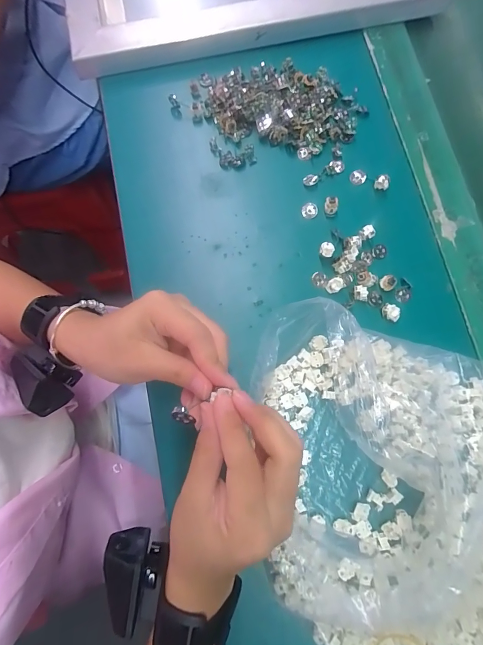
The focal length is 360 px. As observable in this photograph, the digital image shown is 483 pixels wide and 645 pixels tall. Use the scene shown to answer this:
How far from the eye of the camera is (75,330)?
0.268m

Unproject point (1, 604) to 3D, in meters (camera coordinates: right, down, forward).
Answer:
(-0.156, 0.183, 0.237)

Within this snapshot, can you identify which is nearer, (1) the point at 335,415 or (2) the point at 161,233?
(1) the point at 335,415

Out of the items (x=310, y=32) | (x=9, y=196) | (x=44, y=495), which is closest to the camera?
(x=44, y=495)

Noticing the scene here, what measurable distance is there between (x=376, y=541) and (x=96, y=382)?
0.340m

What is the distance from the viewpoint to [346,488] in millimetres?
315

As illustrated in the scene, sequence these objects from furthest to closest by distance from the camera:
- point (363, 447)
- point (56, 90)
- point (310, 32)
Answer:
point (56, 90) → point (310, 32) → point (363, 447)

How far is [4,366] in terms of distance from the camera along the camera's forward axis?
1.036 ft

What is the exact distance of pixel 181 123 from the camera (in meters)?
0.403

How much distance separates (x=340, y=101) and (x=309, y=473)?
38.1cm

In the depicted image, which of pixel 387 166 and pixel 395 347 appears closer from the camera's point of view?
pixel 395 347

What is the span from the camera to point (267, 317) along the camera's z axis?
1.148 ft

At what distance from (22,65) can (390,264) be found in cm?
57.8

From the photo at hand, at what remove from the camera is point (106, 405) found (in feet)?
1.495

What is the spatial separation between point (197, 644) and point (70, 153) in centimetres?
67.3

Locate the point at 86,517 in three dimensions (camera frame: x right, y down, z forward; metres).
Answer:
(-0.173, 0.216, 0.406)

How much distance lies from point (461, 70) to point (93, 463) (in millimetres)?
630

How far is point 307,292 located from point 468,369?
16.1 cm

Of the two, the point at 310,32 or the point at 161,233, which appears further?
the point at 310,32

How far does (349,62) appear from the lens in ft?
1.341

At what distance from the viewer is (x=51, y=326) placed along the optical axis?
0.277 metres

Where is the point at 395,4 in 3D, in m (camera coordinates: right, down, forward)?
(0.170, -0.351, 0.404)

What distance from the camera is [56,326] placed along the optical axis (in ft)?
0.909
